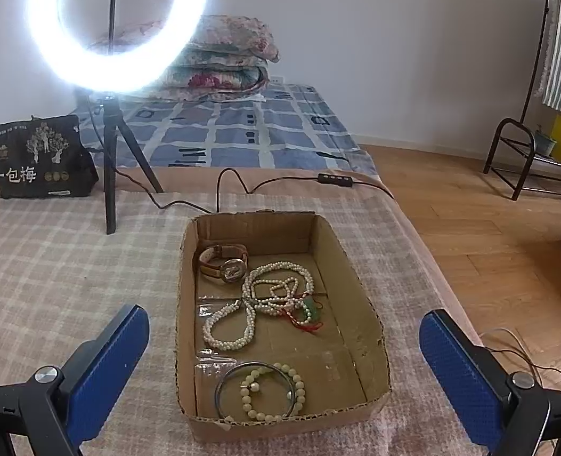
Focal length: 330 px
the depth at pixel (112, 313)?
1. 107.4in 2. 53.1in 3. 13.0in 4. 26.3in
3
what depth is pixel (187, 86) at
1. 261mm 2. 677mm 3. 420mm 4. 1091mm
4
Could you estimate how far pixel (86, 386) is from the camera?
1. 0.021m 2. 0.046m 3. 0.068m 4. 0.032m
3
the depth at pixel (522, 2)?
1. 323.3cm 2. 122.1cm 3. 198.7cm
2
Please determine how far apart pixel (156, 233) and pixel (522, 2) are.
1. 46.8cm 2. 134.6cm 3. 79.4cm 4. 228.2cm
4
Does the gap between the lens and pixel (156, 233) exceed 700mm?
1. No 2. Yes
1
